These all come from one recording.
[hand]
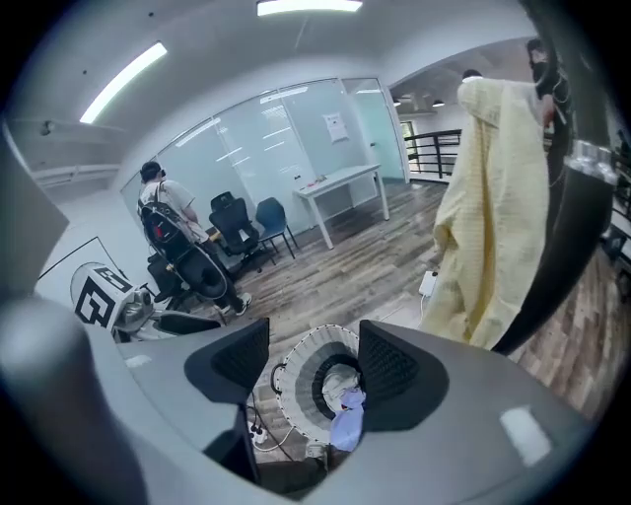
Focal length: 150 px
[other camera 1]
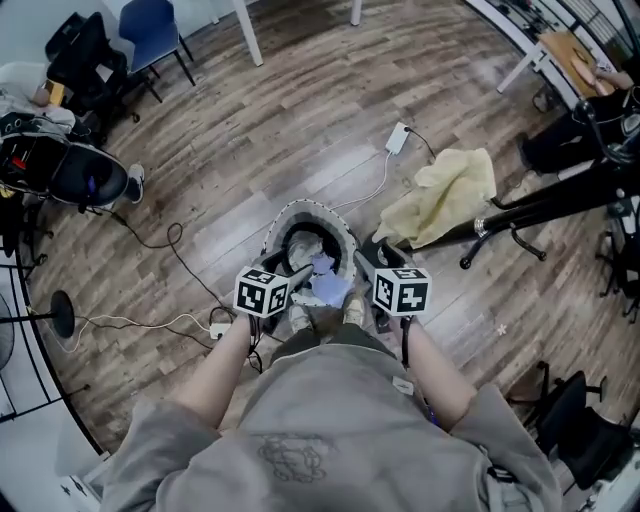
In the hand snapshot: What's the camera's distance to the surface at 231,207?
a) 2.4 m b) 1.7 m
b)
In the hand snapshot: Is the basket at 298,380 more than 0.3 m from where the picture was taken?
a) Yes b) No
a)
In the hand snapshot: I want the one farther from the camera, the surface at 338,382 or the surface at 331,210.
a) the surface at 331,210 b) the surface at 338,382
a)
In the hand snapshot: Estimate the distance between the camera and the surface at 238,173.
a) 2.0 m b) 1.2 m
a)
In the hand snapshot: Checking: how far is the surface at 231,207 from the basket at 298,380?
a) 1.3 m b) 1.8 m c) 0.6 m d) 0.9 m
b)
